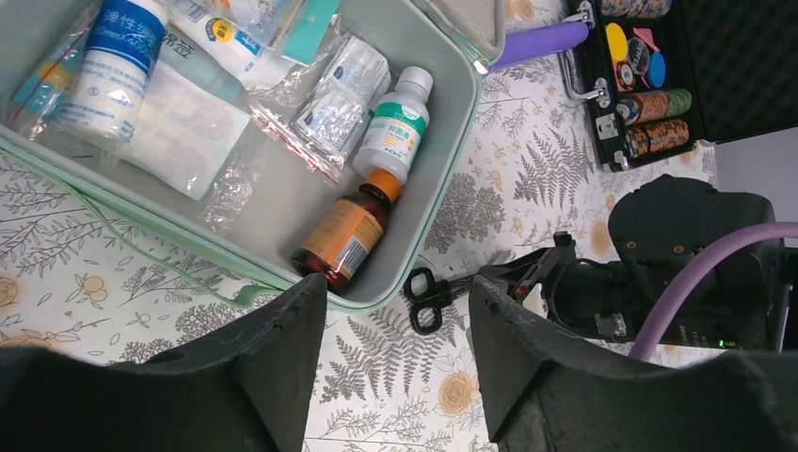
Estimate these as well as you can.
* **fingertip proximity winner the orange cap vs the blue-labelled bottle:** orange cap
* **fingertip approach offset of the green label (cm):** 18.4
